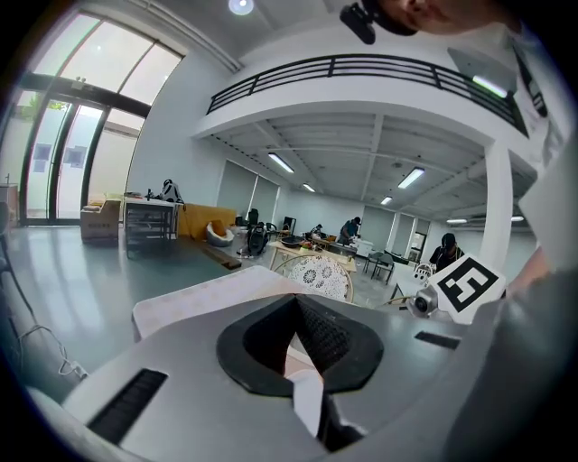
Question: Report the depth value at pixel (185, 125). Report lengths in metres. Digits only.
Answer: 2.18

Question: Is pixel (204, 263) further away from the camera than pixel (267, 187)? Write 1 for yes and 0 for no.
Answer: 0

Question: Please tell me the depth of pixel (246, 115) as seen from the camera. Report lengths in metres. Digits only.
Answer: 1.63

Question: Compute the depth of pixel (310, 135) in camera coordinates. Report lengths in metres. Digits only.
Answer: 2.27

